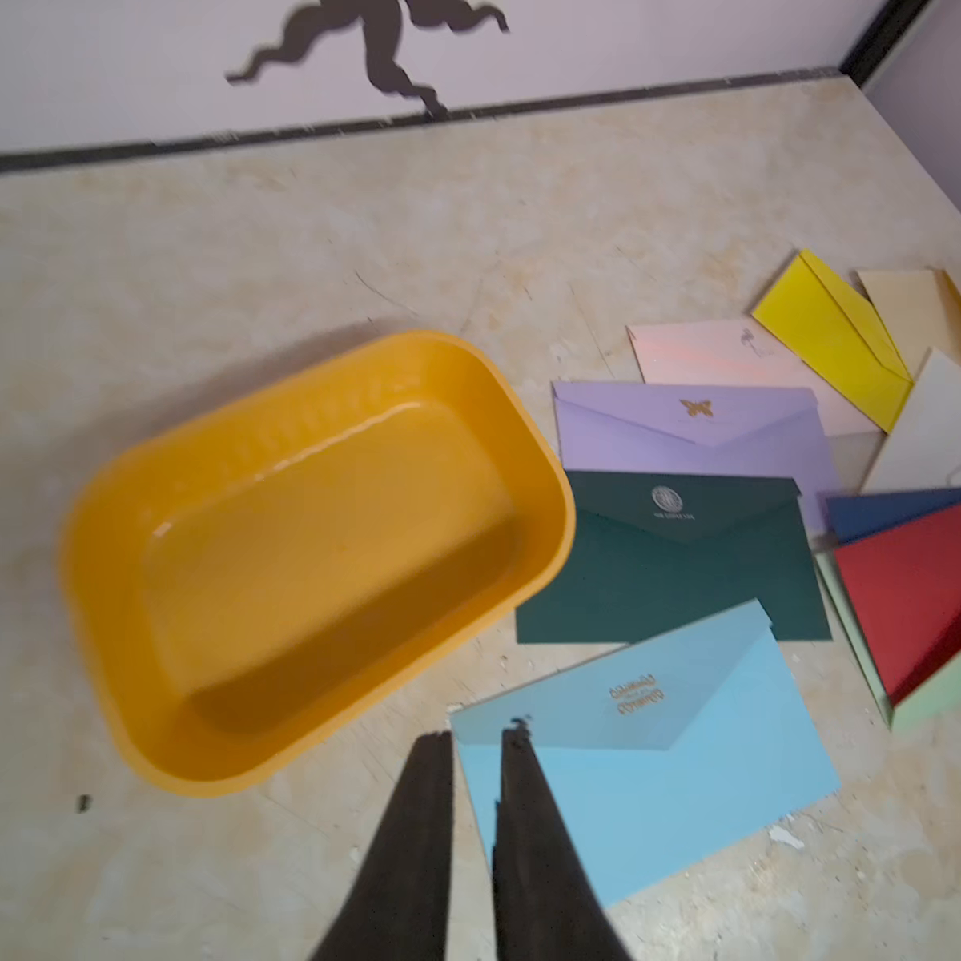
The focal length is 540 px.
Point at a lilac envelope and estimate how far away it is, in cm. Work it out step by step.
Position in the image: (637, 428)
Edges: (554, 395), (835, 467)
Apparent size = √((835 - 554)² + (467 - 395)²) = 290 px
Actual size ≈ 23.0 cm
Distance from the camera = focal length × actual size / apparent size = 540 × 23.0 / 290 = 42.8 cm
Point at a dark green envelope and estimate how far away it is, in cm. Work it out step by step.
Position in the image: (690, 545)
Edges: (672, 475), (673, 628)
Apparent size = √((673 - 672)² + (628 - 475)²) = 153 px
Actual size ≈ 10.2 cm
Distance from the camera = focal length × actual size / apparent size = 540 × 10.2 / 153 = 36.0 cm
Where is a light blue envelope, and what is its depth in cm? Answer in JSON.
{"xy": [679, 749], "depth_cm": 32.5}
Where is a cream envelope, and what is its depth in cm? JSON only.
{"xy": [957, 442], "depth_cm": 44.9}
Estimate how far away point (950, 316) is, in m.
0.51
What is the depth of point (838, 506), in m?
0.40
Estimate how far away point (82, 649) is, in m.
0.24
